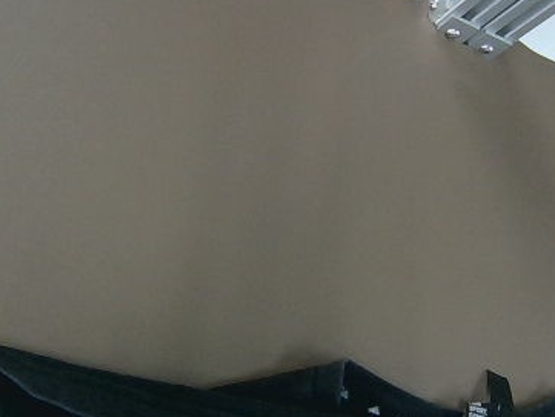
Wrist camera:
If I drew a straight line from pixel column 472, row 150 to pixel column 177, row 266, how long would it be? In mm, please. Around 244 mm.
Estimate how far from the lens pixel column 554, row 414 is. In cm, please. Around 45.0 cm.
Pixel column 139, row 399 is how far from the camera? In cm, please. Around 33.2 cm.
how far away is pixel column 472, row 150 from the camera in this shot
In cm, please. Around 50.5 cm.
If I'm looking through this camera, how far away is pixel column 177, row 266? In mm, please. Around 370 mm.
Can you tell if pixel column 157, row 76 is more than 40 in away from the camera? Nope.
